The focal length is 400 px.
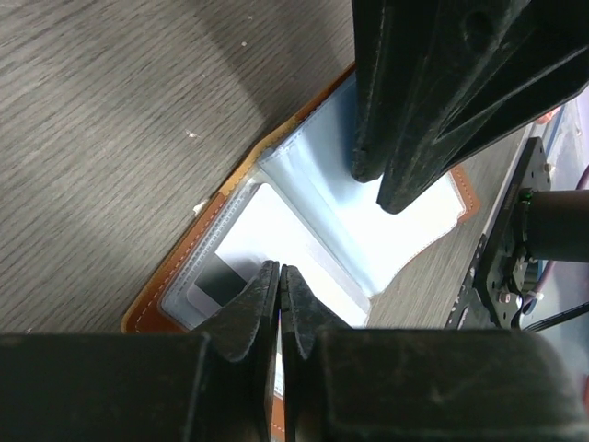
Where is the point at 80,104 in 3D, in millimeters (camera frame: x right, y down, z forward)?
(-61, -33, 112)

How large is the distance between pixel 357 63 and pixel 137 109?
0.074 metres

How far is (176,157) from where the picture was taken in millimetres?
134

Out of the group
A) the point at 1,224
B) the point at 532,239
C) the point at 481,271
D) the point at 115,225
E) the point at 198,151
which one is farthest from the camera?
the point at 532,239

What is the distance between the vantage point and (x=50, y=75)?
106 mm

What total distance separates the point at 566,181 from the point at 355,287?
467 millimetres

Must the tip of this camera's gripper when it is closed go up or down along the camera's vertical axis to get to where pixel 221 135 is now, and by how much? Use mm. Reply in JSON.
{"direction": "up", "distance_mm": 50}

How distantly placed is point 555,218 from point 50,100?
1.200ft

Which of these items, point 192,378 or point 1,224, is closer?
point 192,378

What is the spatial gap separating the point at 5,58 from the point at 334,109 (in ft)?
0.348

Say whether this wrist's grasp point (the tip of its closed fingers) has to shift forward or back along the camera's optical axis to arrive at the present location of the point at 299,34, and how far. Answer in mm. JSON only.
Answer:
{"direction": "forward", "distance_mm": 26}

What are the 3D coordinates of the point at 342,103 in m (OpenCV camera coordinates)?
(0.019, -0.046, 0.157)

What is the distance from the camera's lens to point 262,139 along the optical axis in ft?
0.511

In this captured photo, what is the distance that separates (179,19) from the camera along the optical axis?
134 millimetres

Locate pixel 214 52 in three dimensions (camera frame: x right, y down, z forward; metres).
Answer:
(-0.029, -0.061, 0.144)

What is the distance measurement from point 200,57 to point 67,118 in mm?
52

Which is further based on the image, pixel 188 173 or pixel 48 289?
pixel 188 173

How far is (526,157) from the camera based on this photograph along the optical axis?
0.392m

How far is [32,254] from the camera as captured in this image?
10.4 cm

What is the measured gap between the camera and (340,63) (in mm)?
195

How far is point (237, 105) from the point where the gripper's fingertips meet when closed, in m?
0.065

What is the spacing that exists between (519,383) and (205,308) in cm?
11.3

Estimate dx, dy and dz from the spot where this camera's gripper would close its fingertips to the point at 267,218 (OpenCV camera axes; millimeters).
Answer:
(-4, -20, 2)

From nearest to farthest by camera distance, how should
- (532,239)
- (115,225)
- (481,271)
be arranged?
(115,225) → (481,271) → (532,239)

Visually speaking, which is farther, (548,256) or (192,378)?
(548,256)

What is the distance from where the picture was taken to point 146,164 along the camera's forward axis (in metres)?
0.126

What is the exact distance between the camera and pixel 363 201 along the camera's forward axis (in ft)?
0.575
